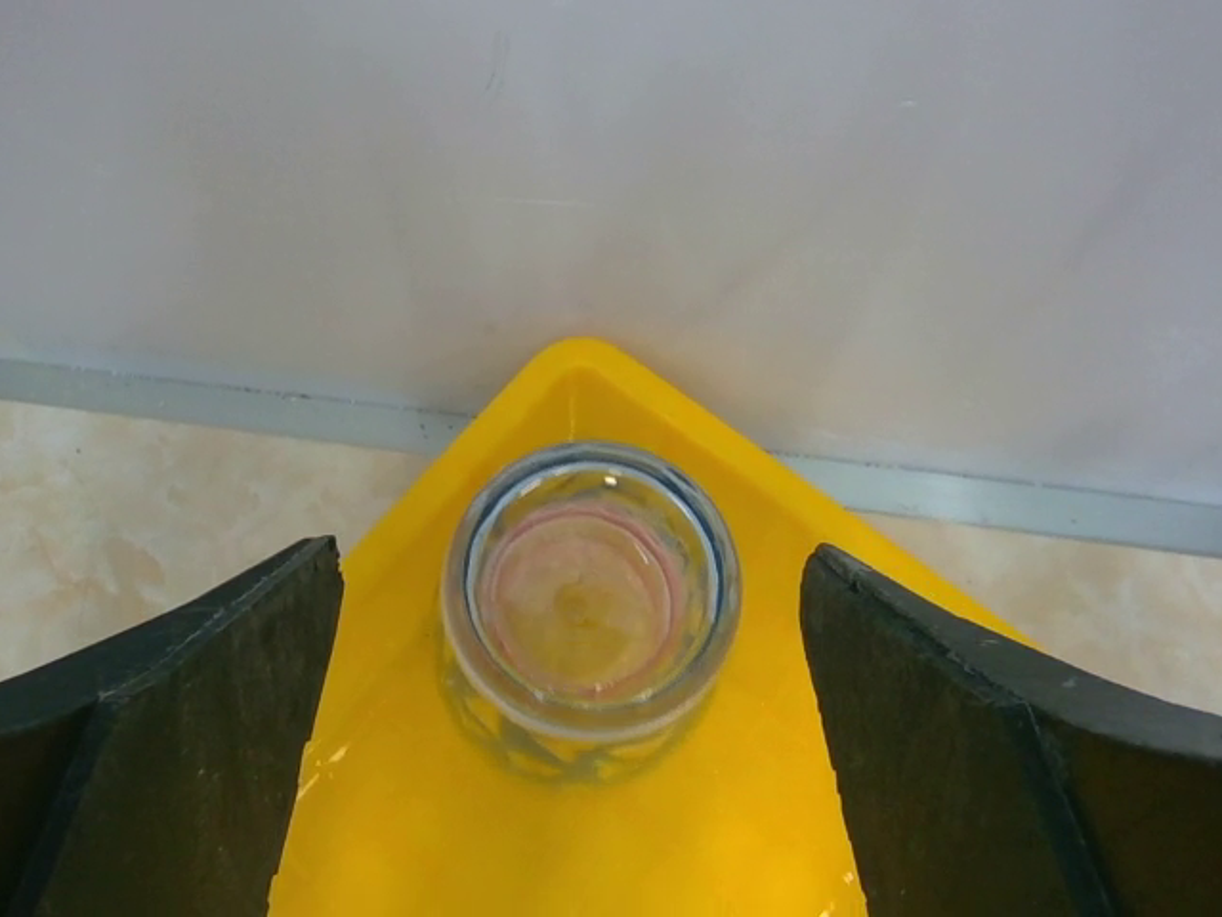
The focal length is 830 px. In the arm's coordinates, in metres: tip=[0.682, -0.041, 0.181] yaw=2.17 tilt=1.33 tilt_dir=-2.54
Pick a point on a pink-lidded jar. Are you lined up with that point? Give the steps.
Pink-lidded jar: pixel (590, 583)
Where the gripper would land if it went straight down: (563, 616)
Gap right in the image ≈ 0.006 m
Gap up in the image ≈ 0.008 m
Image right, in the arm's axes = (cos(yaw), sin(yaw)) = (cos(2.17), sin(2.17)) = (-0.564, 0.826)
Image up, in the arm's axes = (-sin(yaw), cos(yaw)) = (-0.826, -0.564)
Move = gap right × image right + gap up × image up = 0.006 × (-0.564, 0.826) + 0.008 × (-0.826, -0.564) = (-0.010, 0.000) m
New position = tip + move = (0.682, -0.041) + (-0.010, 0.000) = (0.672, -0.041) m
Distance to move = √((-0.010)² + 0.000²) = 0.010 m
Lined up (within 0.02 m)? 0.010 < 0.02, so yes
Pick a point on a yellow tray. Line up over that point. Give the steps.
Yellow tray: pixel (432, 831)
Where the gripper would land if it went straight down: (563, 616)
Gap right in the image ≈ -0.043 m
Gap up in the image ≈ -0.038 m
Image right, in the arm's axes = (cos(yaw), sin(yaw)) = (cos(2.17), sin(2.17)) = (-0.564, 0.826)
Image up, in the arm's axes = (-sin(yaw), cos(yaw)) = (-0.826, -0.564)
Move = gap right × image right + gap up × image up = -0.043 × (-0.564, 0.826) + (-0.038) × (-0.826, -0.564) = (0.056, -0.014) m
New position = tip + move = (0.682, -0.041) + (0.056, -0.014) = (0.738, -0.055) m
Distance to move = √(0.056² + (-0.014)²) = 0.058 m
Already lined up (within 0.02 m)? 0.058 ≥ 0.02, so no
